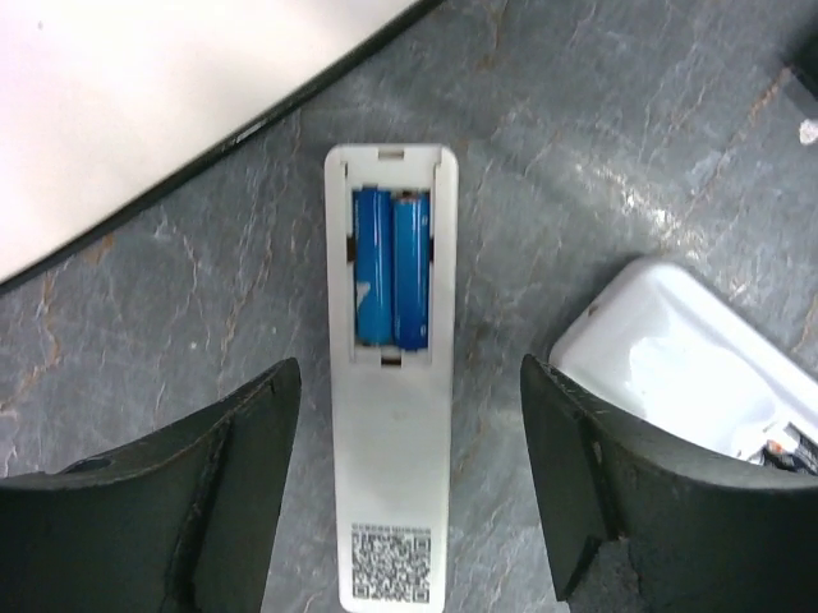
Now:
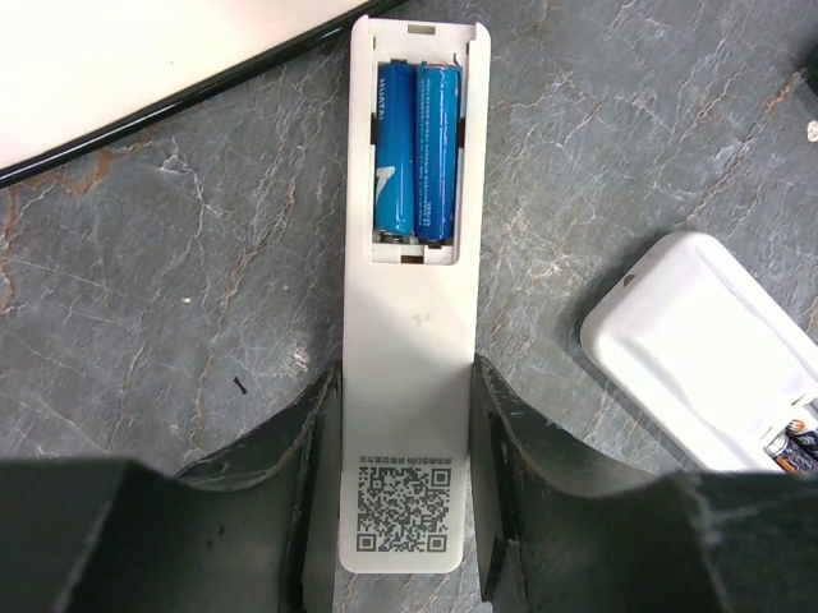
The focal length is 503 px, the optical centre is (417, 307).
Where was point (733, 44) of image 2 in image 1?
[707, 46]
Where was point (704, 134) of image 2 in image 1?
[678, 149]
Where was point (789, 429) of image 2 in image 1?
[766, 450]
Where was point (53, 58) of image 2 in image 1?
[49, 157]
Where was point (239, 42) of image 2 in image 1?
[199, 120]
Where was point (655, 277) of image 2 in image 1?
[614, 311]
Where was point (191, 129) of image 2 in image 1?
[175, 197]
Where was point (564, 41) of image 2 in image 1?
[517, 69]
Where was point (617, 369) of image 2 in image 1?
hidden
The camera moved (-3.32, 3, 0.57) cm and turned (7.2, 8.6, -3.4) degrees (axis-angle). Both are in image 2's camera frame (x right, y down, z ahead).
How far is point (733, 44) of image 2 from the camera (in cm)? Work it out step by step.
Same point in image 1: (707, 46)
Lens distortion: small
Corrected for the turn = (707, 46) rotated by (-7.2, -8.6, 3.4) degrees = (613, 150)
Parallax in x = 613 - 733 = -120 px
Pixels from centre = 613 - 417 = 196 px
Depth = (focal length · move right - pixels from centre · move ahead) / parallax = (503 · (-3.32) - 196 · 0.57) / (-120) = (-1669.96 - 111.72) / (-120) = -1781.68 / (-120) = 14.8 cm
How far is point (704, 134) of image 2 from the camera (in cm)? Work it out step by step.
Same point in image 1: (678, 149)
Lens distortion: small
Corrected for the turn = (678, 149) rotated by (-7.2, -8.6, 3.4) degrees = (589, 236)
Parallax in x = 589 - 704 = -115 px
Pixels from centre = 589 - 417 = 172 px
Depth = (focal length · move right - pixels from centre · move ahead) / parallax = (503 · (-3.32) - 172 · 0.57) / (-115) = (-1669.96 - 98.04) / (-115) = -1768 / (-115) = 15.4 cm
